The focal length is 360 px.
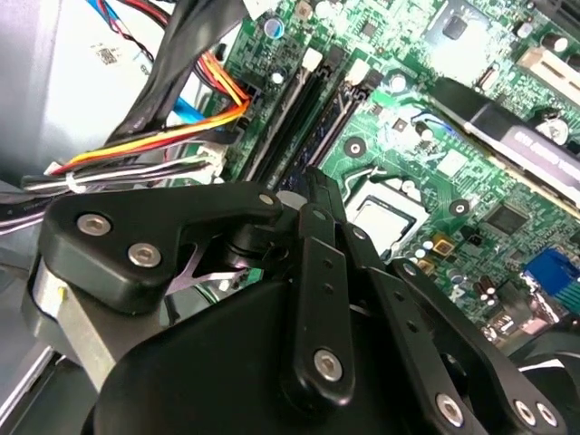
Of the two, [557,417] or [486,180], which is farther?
[486,180]

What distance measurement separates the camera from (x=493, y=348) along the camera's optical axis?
0.317 feet

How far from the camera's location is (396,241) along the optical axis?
0.22m

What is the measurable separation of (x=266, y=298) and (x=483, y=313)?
23.5 centimetres

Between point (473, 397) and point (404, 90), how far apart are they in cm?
14.2

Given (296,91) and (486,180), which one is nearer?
(296,91)

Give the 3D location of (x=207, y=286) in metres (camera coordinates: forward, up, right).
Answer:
(0.253, -0.051, -0.057)

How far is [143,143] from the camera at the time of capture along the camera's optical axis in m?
0.14

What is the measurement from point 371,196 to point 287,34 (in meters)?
0.10

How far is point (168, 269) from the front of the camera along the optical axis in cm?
7.2

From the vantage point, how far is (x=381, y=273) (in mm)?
102

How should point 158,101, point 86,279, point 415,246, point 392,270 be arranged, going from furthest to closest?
1. point 415,246
2. point 158,101
3. point 392,270
4. point 86,279

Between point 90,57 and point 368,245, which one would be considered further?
point 90,57

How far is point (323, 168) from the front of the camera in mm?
204

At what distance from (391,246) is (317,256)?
142 mm

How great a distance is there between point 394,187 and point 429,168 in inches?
0.85

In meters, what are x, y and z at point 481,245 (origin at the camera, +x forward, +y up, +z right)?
(0.227, -0.019, 0.123)

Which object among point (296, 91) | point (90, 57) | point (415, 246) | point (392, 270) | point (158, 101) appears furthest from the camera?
point (415, 246)

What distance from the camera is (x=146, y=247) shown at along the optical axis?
74 mm

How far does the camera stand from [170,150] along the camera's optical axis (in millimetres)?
204

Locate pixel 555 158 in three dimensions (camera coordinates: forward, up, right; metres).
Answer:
(0.122, 0.019, 0.091)

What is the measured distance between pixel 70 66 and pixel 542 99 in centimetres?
25.2

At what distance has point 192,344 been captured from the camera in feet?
0.20
